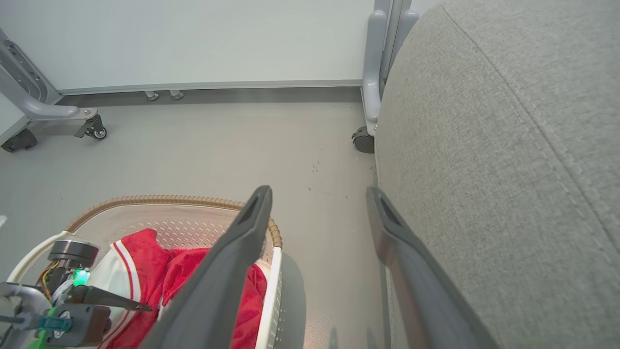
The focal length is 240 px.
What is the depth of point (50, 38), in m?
0.58
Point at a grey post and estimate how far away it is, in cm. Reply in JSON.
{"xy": [375, 62], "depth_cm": 56.7}
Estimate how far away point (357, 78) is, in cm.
61.8
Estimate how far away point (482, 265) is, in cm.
12.2
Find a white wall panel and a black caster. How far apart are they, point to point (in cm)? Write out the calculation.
White wall panel: at (193, 39), depth ≈ 56.9 cm
Black caster: at (363, 142), depth ≈ 53.8 cm
Offset across the image ≈ 47.6 cm
Depth offset = 56.9 − 53.8 = 3.1 cm
Straight-line distance = √(offset across the image² + depth offset²) = √(47.6² + 3.1²) = 47.7 cm
